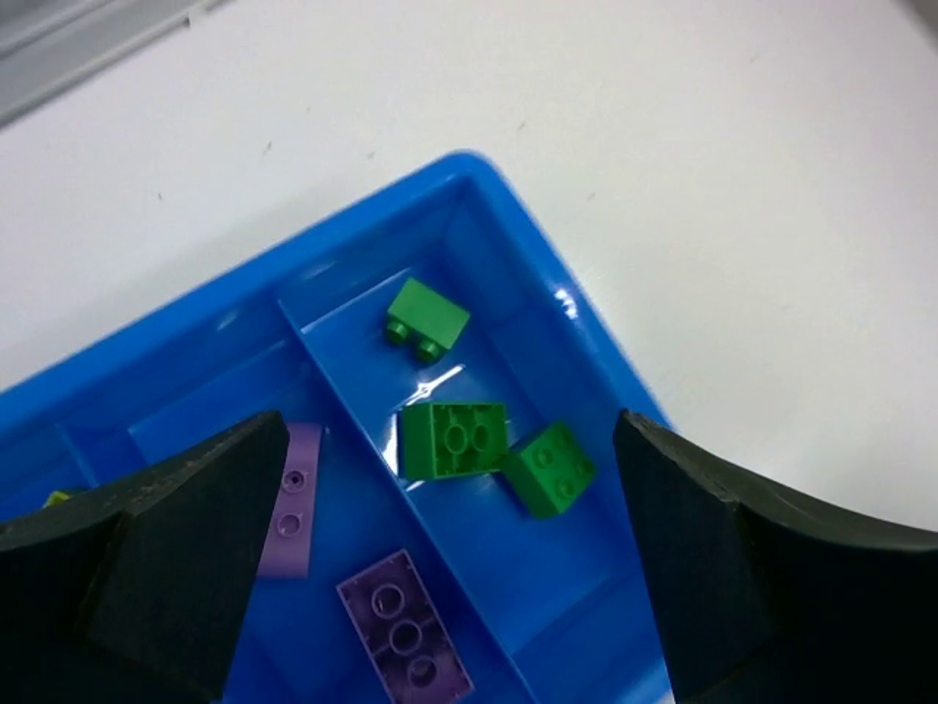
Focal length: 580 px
- Need the green brick at (447, 439)'s length. [centimeters] Use a full sentence.
- Taking its longest dimension, the green brick at (447, 439) measures about 4.9 cm.
- What's the actual width across the green brick at (447, 439) (centimeters)? Use a full sentence.
- The green brick at (447, 439) has a width of 3.2 cm.
- What's the distance from my viewpoint to the purple brick at (392, 612) (centimeters)? Use a full sentence.
- The distance from the camera to the purple brick at (392, 612) comes out to 23.3 cm.
- Work out how far the green brick at (447, 439) is from the camera's viewpoint. [centimeters] Use a full sentence.
- The distance from the camera to the green brick at (447, 439) comes out to 25.2 cm.
